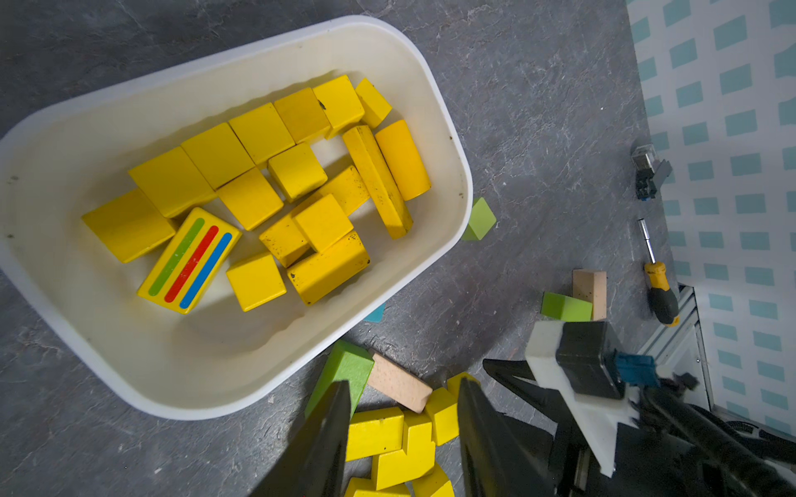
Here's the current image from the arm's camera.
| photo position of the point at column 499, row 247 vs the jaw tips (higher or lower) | Higher. |
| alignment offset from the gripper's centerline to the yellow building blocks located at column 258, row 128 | Left 9.6 centimetres, then up 6.7 centimetres. |
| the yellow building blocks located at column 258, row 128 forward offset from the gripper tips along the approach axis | 13.5 centimetres. |
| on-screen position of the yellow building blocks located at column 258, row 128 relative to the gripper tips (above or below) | Above. |
